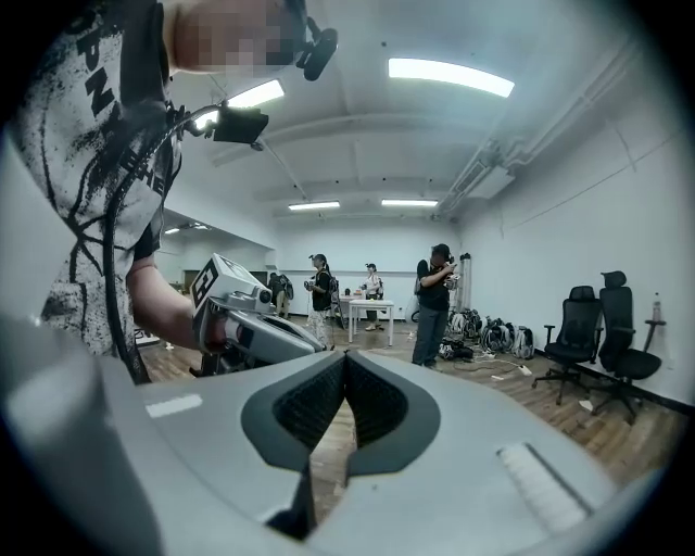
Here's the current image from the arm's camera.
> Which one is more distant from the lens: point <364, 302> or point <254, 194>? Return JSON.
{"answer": "point <254, 194>"}
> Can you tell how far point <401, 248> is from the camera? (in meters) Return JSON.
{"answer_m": 4.64}
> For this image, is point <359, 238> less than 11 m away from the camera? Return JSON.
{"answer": true}
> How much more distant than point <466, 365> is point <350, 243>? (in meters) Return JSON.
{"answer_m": 3.12}
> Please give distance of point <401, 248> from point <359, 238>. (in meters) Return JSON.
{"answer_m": 1.25}
